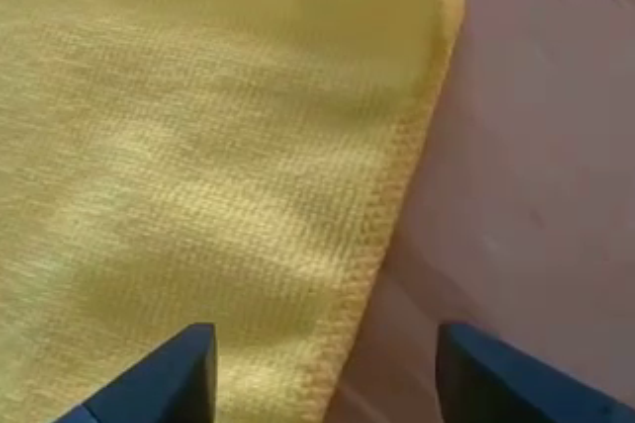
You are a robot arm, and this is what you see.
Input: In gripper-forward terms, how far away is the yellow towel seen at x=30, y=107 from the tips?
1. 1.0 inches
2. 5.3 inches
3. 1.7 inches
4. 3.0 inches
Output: 4
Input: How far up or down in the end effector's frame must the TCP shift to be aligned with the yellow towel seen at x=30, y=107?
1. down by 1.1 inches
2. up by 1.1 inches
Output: 2
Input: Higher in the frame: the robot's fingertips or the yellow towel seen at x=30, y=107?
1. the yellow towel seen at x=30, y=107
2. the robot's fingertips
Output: 1
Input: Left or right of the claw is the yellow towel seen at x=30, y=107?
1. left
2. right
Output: 1
